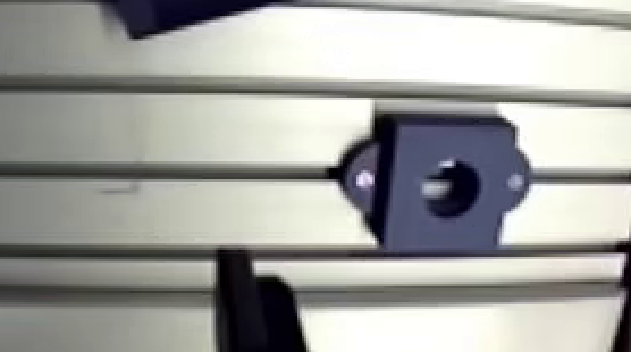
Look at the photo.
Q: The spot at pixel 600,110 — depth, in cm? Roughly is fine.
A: approx. 53 centimeters
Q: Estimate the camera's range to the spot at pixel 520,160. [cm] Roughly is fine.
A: approx. 51 centimeters
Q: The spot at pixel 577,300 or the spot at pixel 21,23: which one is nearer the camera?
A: the spot at pixel 21,23
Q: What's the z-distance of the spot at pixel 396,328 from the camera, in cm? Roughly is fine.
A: approx. 54 centimeters
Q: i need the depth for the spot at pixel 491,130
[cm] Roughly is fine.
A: approx. 49 centimeters
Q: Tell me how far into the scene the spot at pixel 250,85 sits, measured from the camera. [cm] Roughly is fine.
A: approx. 48 centimeters
